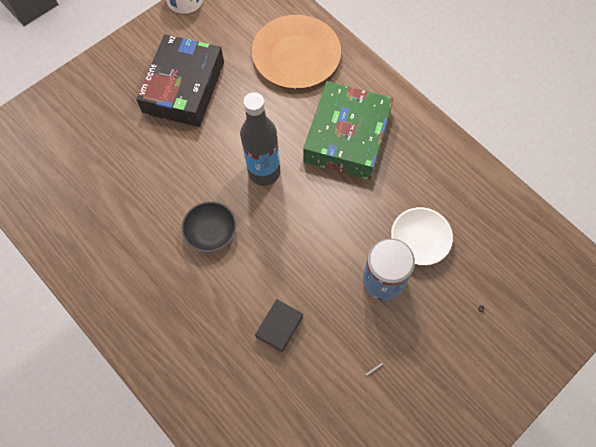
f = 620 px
- Need to know if the can at <388, 269> is further from the camera than pixel <148, 207>. Write 1 for yes and 0 for no.
- 0
- In terms of distance from the camera, by what margin does pixel <112, 21> exceed the plate at <296, 51>?
- It's 105.1 cm deeper.
- Work out how far the bowl at <424, 234> is from the camera's viewpoint.
- The depth is 109.5 cm.
- Distance of pixel <352, 134> from the lens?
- I'd estimate 111.8 cm.
- distance from camera to pixel <163, 48>?
- Around 119.7 cm.
- What's the camera depth reading for pixel <336, 414>?
- Around 98.7 cm.
